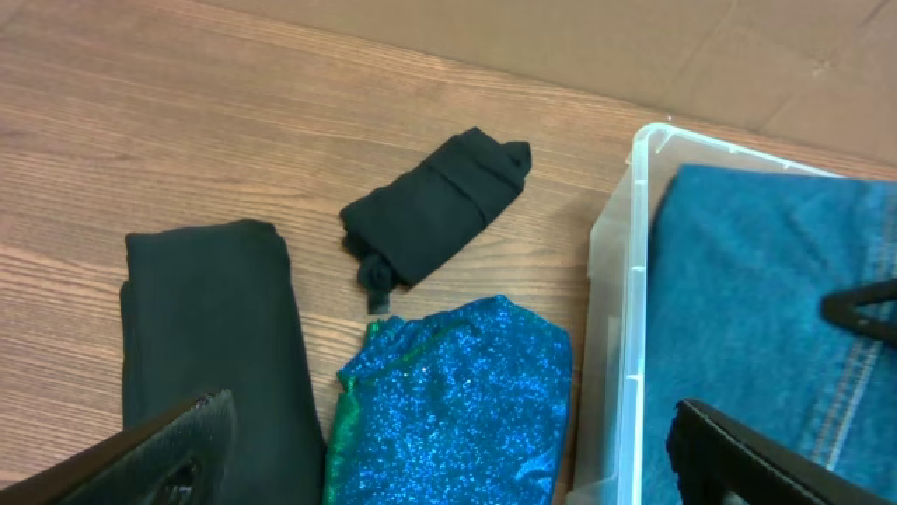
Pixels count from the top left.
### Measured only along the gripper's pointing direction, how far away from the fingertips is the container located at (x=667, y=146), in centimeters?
33 centimeters

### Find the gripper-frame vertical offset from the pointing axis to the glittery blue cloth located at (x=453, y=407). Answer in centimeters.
down by 17 centimeters

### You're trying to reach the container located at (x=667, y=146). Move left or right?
right

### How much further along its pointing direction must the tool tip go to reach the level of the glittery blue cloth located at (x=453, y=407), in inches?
7 inches

